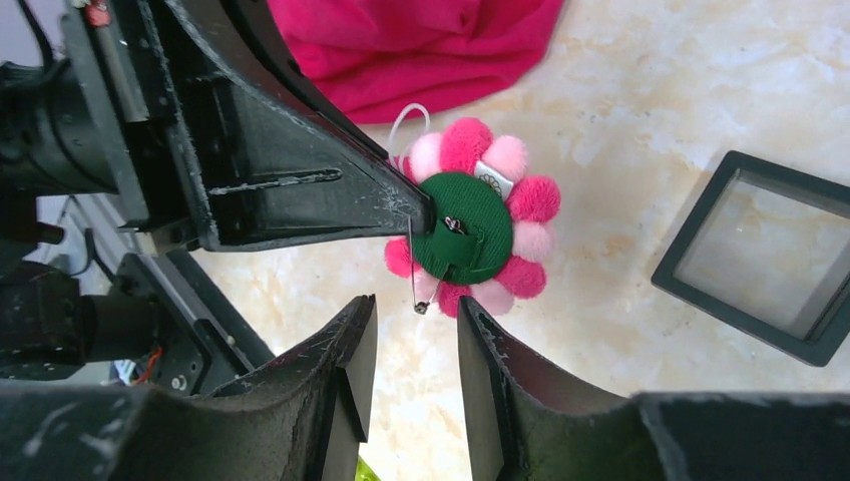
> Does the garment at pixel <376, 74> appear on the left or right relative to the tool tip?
Left.
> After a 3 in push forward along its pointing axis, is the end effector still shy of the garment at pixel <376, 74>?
Yep.
